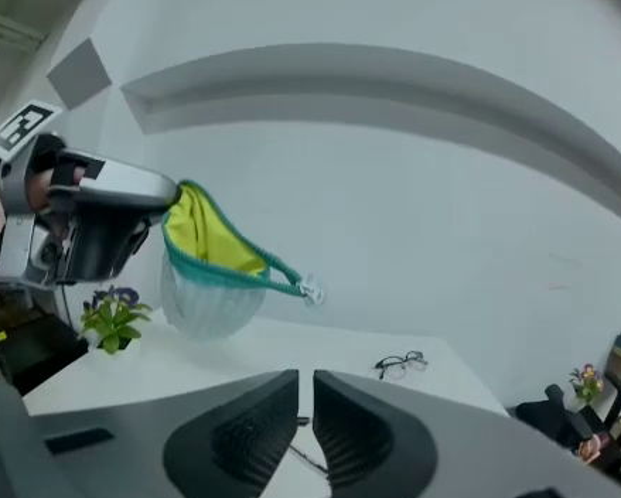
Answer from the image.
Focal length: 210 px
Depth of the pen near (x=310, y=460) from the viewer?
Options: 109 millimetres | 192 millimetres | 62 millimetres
192 millimetres
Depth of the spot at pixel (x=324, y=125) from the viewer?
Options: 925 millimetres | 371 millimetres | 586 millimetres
586 millimetres
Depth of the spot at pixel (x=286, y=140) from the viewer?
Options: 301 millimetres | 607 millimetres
607 millimetres
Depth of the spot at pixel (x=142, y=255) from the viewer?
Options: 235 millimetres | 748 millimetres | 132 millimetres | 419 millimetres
748 millimetres
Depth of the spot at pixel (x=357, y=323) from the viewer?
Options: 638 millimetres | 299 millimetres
638 millimetres
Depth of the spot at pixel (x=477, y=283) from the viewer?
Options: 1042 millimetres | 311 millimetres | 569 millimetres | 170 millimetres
569 millimetres
